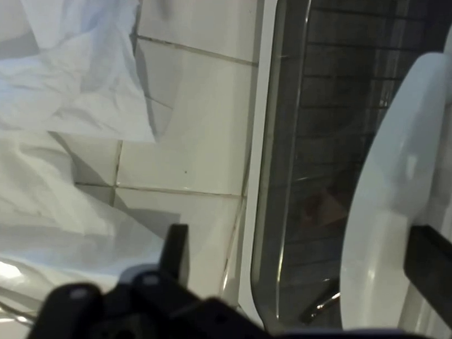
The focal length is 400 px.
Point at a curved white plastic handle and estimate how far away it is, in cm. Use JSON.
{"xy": [390, 199], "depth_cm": 14.5}
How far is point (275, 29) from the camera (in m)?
0.276
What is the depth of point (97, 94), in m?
0.256
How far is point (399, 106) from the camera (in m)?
0.146
